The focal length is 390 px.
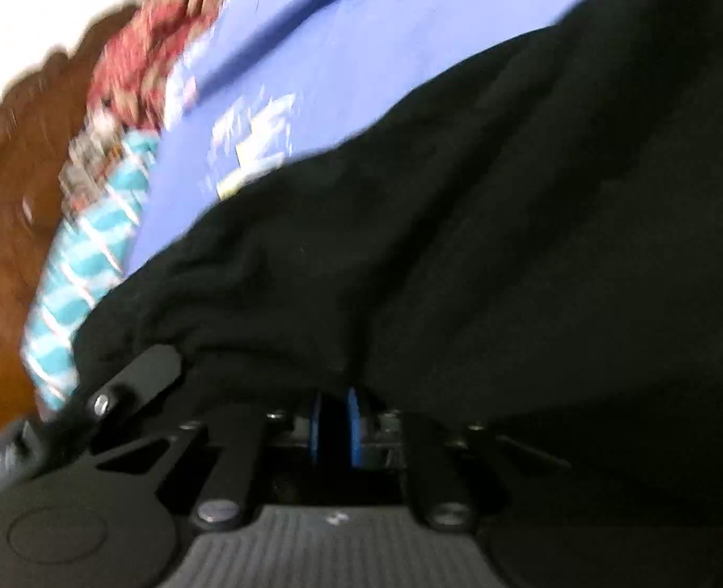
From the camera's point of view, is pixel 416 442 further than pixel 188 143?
No

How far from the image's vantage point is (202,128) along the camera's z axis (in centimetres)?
53.7

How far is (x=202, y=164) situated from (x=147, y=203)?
20.8cm

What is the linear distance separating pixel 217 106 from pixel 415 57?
1.367 ft

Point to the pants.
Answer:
(502, 229)

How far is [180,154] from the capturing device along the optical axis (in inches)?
22.67

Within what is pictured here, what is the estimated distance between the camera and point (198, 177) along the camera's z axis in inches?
17.43

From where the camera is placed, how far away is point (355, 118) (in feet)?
0.78

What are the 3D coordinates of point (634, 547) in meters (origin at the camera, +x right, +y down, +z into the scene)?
(0.042, 0.037, 0.040)

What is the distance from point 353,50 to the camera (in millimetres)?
278

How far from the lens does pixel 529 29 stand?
0.16 m

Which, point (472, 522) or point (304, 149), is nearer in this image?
point (472, 522)

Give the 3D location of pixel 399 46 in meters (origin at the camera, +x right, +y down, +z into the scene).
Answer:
(0.029, -0.171, 0.235)

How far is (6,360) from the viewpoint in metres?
0.60

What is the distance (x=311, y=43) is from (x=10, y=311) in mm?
827

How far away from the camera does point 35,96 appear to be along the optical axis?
26.14 inches

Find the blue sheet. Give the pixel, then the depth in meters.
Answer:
[354,44], 0.281 meters

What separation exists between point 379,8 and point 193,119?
439 mm

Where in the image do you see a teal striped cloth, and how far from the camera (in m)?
[91, 250], 0.518 m

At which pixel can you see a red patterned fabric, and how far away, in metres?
(149,44), 0.617 metres

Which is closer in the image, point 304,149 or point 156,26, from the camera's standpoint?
point 304,149
